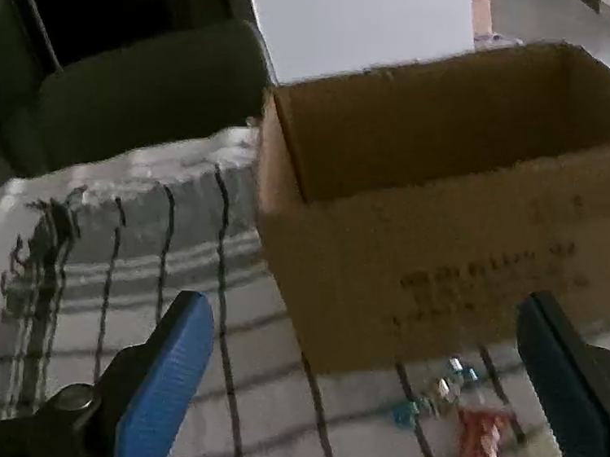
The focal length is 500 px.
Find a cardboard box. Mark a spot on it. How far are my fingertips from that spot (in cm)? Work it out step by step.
Where the fingertips would meet: pixel (364, 298), depth ≈ 13.1 cm
Cardboard box: pixel (422, 196), depth ≈ 23.2 cm
Ahead = object depth − fingertip depth = 23.2 − 13.1 = 10.1 cm
Right of the fingertips ≈ 2.7 cm
Down from the fingertips ≈ -2.1 cm
Distance = √(ahead² + right² + down²) = √(10.1² + 2.7² + (-2.1)²) = 10.7 cm
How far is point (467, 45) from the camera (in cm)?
141.4
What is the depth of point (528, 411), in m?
0.278
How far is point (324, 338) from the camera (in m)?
0.292
